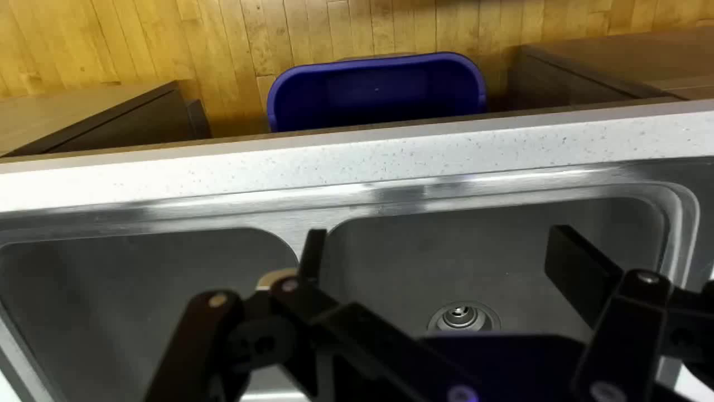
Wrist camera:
<question>Camera-to-drain at <461, 316> range? Answer in a sentence.</question>
<answer>The drain at <461, 316> sits 24.6 inches from the camera.</answer>
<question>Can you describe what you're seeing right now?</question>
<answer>I'm looking down past my black gripper at a metal sink with two basins set in a pale counter, with a violet-blue bin and a wooden floor beyond it.</answer>
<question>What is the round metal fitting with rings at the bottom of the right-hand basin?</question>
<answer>It's a sink drain.</answer>
<question>Guess how far the dark violet-blue bin at <367, 62> is from the lens. Answer in a sentence.</question>
<answer>The z-distance from the camera to the dark violet-blue bin at <367, 62> is 27.9 inches.</answer>
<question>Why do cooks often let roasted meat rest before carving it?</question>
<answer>Resting helps the meat hold on to its juices when it's cut.</answer>
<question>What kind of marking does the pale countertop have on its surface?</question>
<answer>It has small dark speckles.</answer>
